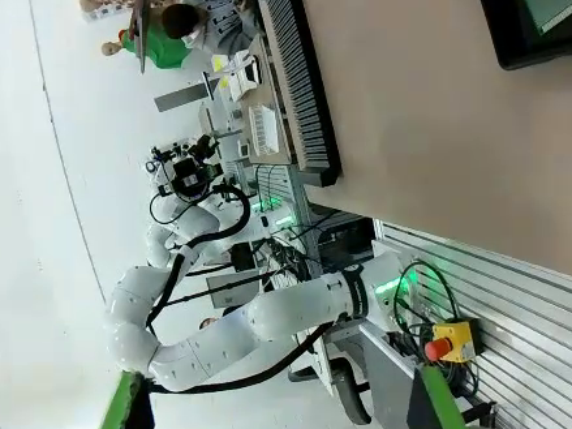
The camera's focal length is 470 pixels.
(1) The tabletop located at (457, 120) — depth?
A. 0.50 m
B. 0.23 m
Solution: A
(2) In this picture, how far from the camera is the point at (364, 428)?
A. 6.17 m
B. 3.53 m
Solution: B
(3) Tell me: the point at (310, 254) or the point at (175, 221), which is nearer the camera?
A. the point at (310, 254)
B. the point at (175, 221)
Solution: B
(4) As seen in the photo, which lies farther from the camera: the point at (12, 56) or the point at (140, 275)?
A. the point at (140, 275)
B. the point at (12, 56)
Solution: B
(5) Can you estimate how far the tabletop located at (457, 120) is from the point at (175, 221)?
A. 0.46 m
B. 2.50 m
C. 0.80 m
D. 1.42 m
Solution: C
